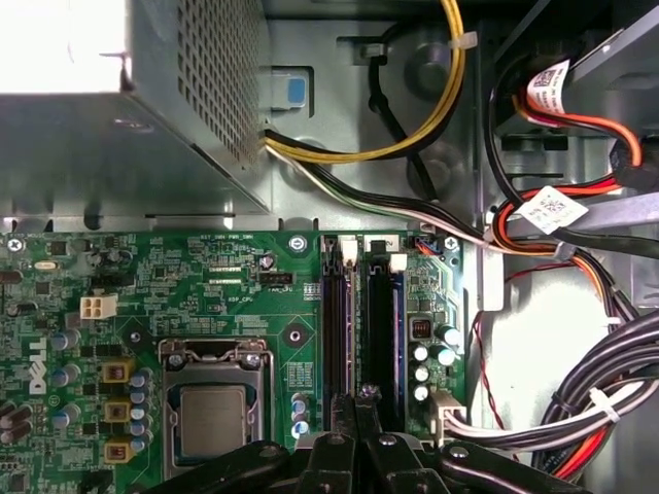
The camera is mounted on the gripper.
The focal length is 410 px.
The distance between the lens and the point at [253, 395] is 187 mm.
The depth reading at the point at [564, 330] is 210 mm.
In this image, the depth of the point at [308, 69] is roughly 206 mm.
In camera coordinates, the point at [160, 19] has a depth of 62 mm.
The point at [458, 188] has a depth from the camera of 205 mm.
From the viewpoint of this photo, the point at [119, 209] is 175 mm away.
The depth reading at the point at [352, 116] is 205 mm.
